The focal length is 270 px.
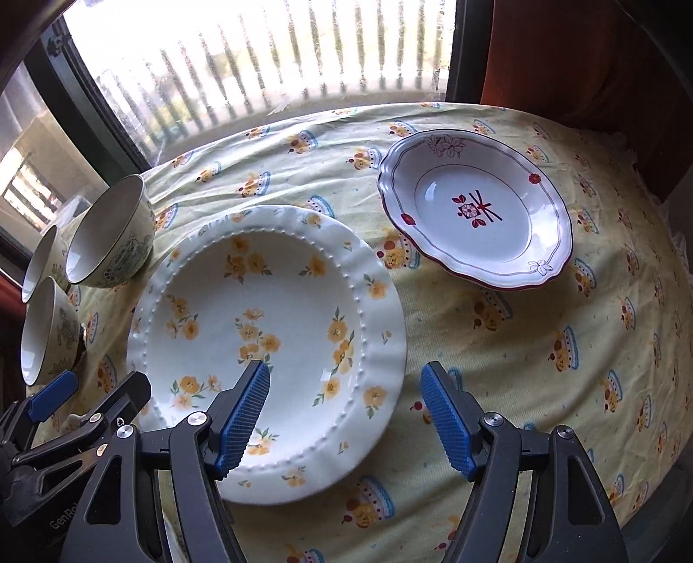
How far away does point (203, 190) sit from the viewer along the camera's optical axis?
0.26 m

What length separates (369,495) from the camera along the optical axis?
0.452 feet

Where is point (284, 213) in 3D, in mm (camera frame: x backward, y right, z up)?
(-184, -43, 60)

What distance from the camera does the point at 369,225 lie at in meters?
0.21

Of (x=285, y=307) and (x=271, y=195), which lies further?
(x=271, y=195)

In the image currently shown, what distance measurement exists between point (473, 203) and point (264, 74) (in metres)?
1.90

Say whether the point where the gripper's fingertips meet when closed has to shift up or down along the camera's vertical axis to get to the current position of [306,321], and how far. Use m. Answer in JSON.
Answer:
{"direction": "up", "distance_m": 0.021}

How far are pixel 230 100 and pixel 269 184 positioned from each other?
1.90m

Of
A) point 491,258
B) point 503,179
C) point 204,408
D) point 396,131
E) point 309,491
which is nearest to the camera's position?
point 309,491

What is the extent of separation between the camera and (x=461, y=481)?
0.13m

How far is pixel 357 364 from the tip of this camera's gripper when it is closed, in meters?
0.01

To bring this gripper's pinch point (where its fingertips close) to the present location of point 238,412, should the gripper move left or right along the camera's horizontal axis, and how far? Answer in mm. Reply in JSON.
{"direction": "left", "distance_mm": 37}

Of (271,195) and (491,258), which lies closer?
(491,258)

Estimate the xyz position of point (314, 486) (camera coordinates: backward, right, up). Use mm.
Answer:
(-116, -16, -101)

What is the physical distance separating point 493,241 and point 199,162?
34.7 cm

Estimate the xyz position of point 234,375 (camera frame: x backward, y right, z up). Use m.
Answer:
(-0.170, -0.076, -0.055)

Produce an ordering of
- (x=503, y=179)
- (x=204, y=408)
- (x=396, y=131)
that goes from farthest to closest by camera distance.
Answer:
(x=396, y=131), (x=503, y=179), (x=204, y=408)

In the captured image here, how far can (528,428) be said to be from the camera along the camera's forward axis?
140 mm

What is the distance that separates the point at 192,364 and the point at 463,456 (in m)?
0.18

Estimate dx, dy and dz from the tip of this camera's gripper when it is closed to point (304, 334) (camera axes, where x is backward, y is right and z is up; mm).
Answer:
(-46, -27, 12)

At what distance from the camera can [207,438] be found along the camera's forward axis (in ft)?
0.22

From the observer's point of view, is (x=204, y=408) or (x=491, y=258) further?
(x=491, y=258)

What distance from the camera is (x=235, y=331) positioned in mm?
182

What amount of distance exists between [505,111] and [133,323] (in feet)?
1.71

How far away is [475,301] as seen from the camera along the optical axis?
181 mm

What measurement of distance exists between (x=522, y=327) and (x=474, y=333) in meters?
0.04

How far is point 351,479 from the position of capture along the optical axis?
143 mm
